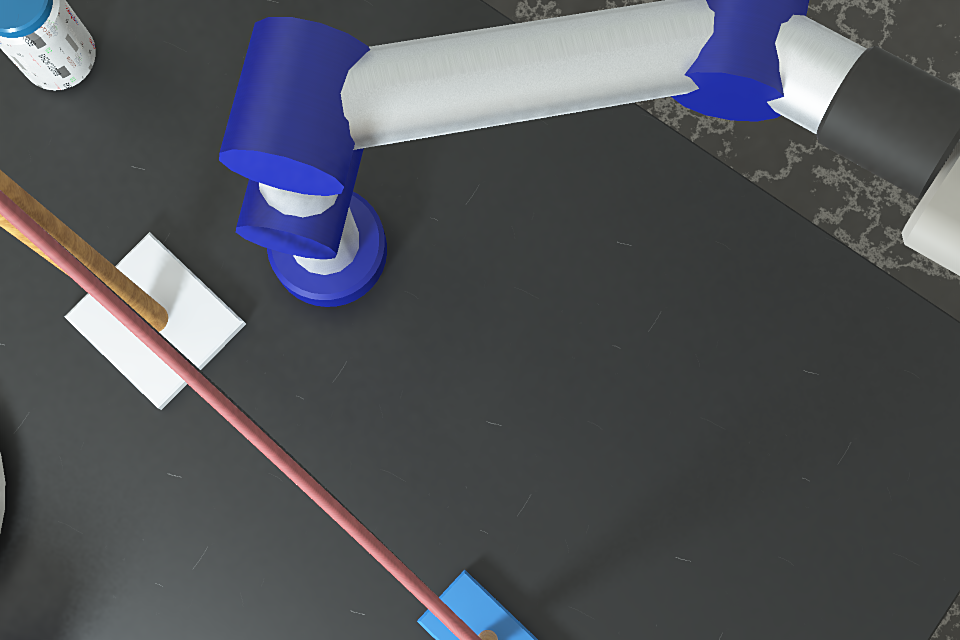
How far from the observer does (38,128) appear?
3.777ft

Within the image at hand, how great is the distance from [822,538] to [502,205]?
0.372 m

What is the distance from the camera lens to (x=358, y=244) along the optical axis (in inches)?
42.85

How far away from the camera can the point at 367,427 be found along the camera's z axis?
110.0cm

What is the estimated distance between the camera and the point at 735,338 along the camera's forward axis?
1.112m

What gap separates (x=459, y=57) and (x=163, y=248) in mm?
439

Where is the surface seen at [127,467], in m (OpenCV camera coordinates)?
(-0.283, 0.118, 1.096)

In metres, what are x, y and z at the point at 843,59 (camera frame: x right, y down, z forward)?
(0.206, -0.148, 0.774)

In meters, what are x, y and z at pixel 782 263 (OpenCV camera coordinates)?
(0.249, -0.046, 1.123)

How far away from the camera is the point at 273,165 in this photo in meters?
0.754

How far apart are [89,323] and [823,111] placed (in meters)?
0.618

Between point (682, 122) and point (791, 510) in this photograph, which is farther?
point (682, 122)

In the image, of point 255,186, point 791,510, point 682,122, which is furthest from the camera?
point 682,122

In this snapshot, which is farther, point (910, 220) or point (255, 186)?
point (255, 186)

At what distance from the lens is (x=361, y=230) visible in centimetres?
109.6

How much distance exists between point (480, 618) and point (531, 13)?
41.50 inches

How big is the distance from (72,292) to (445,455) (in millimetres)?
336

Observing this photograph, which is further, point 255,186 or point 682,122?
point 682,122

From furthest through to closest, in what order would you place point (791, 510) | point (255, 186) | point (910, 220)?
point (791, 510)
point (255, 186)
point (910, 220)

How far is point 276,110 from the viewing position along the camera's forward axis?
0.737 metres

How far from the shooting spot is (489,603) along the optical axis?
1.058m

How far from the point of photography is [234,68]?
3.805 ft

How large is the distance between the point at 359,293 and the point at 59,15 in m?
0.318
